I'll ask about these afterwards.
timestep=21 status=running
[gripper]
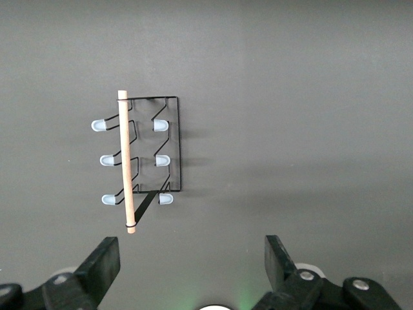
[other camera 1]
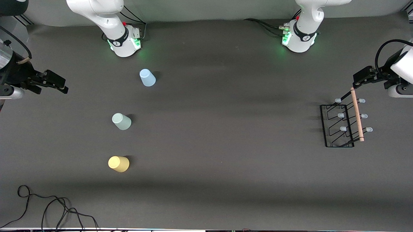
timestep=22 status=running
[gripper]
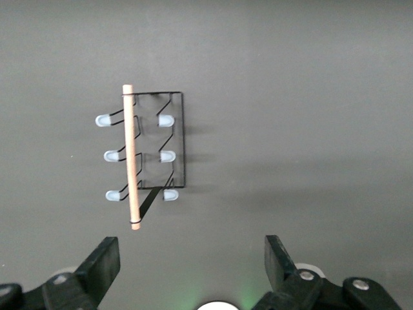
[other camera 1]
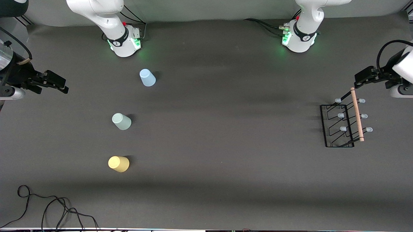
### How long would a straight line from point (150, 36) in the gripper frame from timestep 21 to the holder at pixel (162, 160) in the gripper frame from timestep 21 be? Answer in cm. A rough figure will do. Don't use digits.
Twenty-nine centimetres

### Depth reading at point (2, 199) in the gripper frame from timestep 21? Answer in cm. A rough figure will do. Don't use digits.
Sixty-three centimetres

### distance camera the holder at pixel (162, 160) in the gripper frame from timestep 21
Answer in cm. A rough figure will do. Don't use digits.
Forty-four centimetres

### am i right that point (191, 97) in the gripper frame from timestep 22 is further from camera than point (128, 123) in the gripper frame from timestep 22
Yes

